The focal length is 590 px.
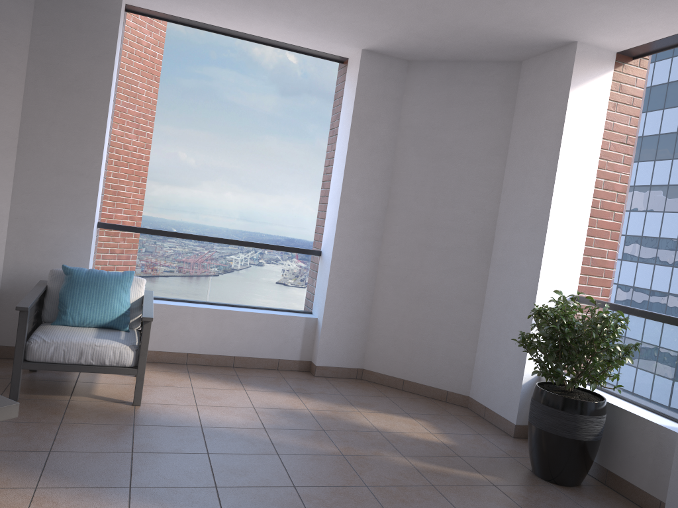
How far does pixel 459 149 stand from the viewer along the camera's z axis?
16.4 feet

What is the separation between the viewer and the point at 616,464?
11.8 feet

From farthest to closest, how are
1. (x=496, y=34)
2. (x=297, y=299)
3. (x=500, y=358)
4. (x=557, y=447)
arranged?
1. (x=297, y=299)
2. (x=500, y=358)
3. (x=496, y=34)
4. (x=557, y=447)

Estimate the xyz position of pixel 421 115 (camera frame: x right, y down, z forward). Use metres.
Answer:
(0.72, -1.22, 5.16)

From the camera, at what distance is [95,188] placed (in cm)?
452

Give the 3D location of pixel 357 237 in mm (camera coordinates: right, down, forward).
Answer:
(168, -150, 5229)

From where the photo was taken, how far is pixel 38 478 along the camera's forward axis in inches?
107

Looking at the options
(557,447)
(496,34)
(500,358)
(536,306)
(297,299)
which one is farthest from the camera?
(297,299)

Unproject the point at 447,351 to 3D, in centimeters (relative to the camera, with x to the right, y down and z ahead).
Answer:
(92, 83, 501)

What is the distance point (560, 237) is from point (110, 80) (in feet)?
11.7

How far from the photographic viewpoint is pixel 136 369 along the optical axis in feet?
12.5

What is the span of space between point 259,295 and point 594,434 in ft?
9.85

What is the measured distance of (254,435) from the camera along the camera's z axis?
3625 millimetres

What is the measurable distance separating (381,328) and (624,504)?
2.41m

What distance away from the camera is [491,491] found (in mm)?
3310

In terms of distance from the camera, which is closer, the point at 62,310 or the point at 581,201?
the point at 62,310

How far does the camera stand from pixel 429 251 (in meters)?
5.10

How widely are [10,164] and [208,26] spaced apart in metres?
1.98

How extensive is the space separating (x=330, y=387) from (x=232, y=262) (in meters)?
1.40

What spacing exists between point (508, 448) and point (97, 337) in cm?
287

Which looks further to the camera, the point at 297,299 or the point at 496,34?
the point at 297,299

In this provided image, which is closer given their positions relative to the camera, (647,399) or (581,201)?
(647,399)

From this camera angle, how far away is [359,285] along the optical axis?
5.27m
